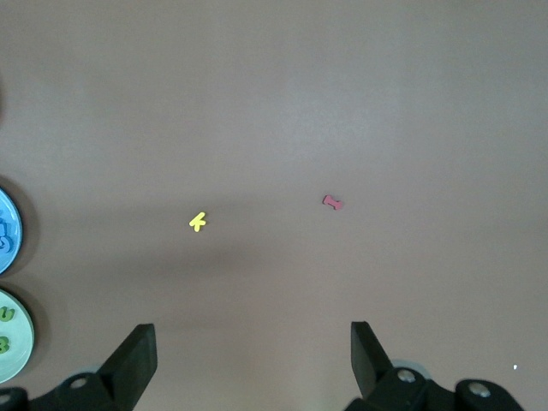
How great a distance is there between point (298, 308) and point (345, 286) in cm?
9.9

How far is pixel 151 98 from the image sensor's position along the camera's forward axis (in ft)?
1.863

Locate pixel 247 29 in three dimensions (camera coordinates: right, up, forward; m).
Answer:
(-0.047, 0.298, 0.553)

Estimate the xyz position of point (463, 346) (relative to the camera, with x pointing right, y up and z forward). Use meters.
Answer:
(0.371, -0.276, 0.649)

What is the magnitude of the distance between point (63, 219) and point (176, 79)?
0.325 meters

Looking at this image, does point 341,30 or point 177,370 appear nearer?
point 341,30

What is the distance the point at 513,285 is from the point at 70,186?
0.846 m

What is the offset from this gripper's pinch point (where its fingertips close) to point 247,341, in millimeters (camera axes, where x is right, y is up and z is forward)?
(-43, -200, 474)

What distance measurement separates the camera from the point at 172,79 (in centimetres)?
56.4

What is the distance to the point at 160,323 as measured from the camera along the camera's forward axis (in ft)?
2.065

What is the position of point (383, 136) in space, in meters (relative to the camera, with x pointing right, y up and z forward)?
(0.190, 0.124, 0.585)

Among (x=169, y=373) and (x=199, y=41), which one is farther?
(x=169, y=373)

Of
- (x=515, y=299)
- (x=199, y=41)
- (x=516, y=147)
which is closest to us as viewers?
(x=199, y=41)

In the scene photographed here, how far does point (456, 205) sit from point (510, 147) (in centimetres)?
13.9

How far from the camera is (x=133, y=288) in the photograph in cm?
61.8

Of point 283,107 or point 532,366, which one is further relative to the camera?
point 532,366

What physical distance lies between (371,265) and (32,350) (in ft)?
2.164

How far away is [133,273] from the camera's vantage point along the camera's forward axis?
0.614 meters

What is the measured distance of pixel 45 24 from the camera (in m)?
0.547

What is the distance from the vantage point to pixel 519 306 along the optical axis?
0.638 m

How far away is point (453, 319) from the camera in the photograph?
2.099 ft

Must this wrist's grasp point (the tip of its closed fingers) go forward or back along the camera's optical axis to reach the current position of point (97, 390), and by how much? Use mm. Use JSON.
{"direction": "back", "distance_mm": 64}

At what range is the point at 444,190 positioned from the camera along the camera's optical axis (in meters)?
0.601

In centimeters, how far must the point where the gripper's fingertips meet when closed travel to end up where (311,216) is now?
44.9

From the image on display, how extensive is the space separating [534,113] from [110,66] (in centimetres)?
74.6

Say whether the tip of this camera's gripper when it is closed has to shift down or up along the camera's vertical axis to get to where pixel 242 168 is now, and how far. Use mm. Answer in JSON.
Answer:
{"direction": "up", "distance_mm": 128}

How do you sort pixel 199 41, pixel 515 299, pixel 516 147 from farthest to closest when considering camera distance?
1. pixel 515 299
2. pixel 516 147
3. pixel 199 41
